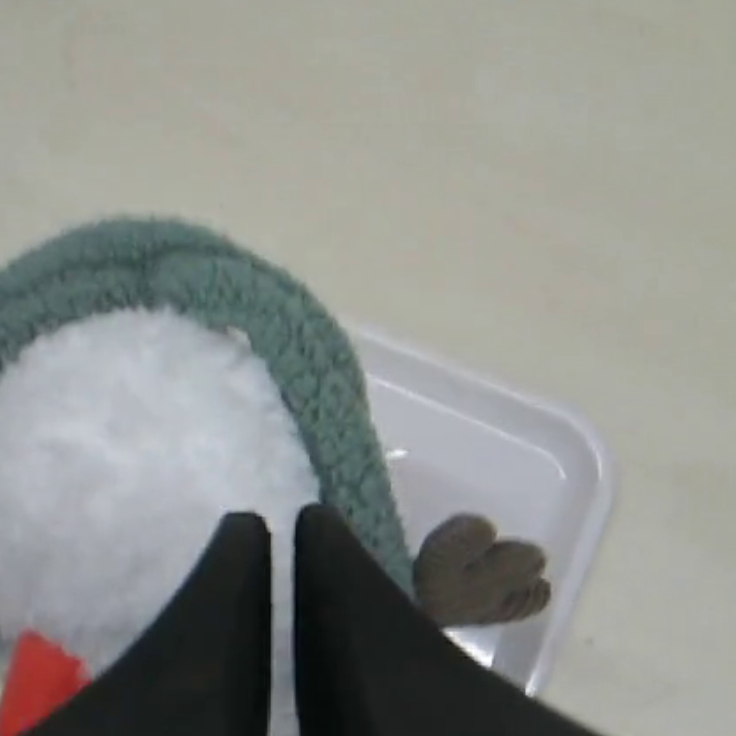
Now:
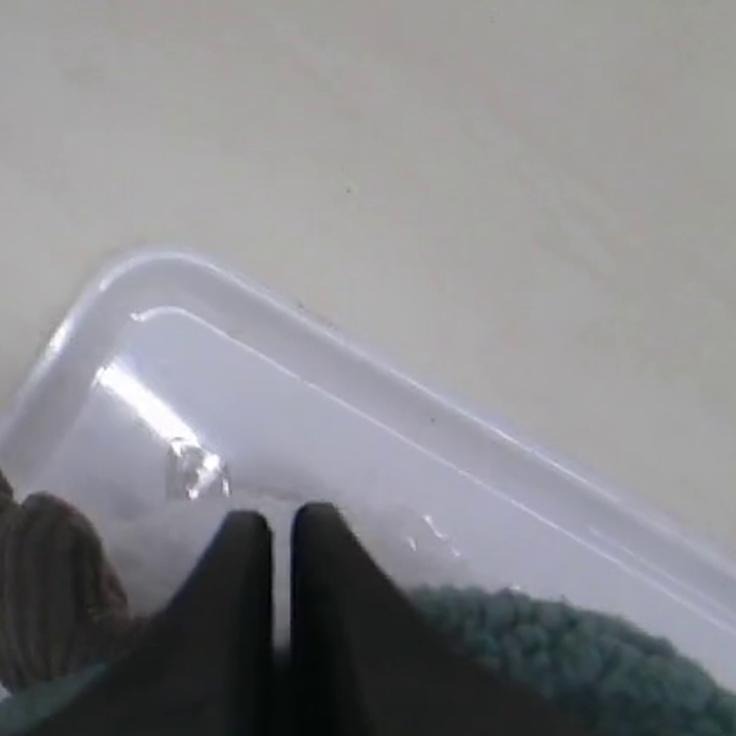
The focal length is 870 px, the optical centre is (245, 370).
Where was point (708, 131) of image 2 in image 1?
[480, 127]
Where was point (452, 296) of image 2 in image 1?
[311, 254]
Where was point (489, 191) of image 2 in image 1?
[331, 186]
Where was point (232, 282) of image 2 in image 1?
hidden
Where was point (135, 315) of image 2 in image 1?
hidden
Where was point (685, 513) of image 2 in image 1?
[488, 375]
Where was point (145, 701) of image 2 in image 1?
on the gripper
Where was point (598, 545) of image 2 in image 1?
[427, 404]
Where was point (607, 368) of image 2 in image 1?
[424, 286]
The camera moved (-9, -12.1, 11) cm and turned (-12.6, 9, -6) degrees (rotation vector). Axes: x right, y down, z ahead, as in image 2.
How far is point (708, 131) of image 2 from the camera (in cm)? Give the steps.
In image 1: (480, 127)
Lens distortion: small
With the camera's turn undone = (480, 127) rotated by (12.6, -9, 6) degrees = (387, -63)
Shift in x = 387 - 708 = -321 px
Pixels from centre = 387 - 245 = 142 px
Depth = (focal length * move right - pixels from centre * move ahead) / shift = (870 * (-9) - 142 * 11) / (-321) = (-7830 - 1562) / (-321) = -9392 / (-321) = 29.3 cm
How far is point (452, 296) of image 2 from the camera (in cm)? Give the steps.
In image 1: (311, 254)
Lens distortion: small
With the camera's turn undone = (311, 254) rotated by (12.6, -9, 6) degrees = (196, 51)
Shift in x = 196 - 452 = -256 px
Pixels from centre = 196 - 245 = -49 px
Depth = (focal length * move right - pixels from centre * move ahead) / shift = (870 * (-9) - (-49) * 11) / (-256) = (-7830 - (-539)) / (-256) = -7291 / (-256) = 28.5 cm
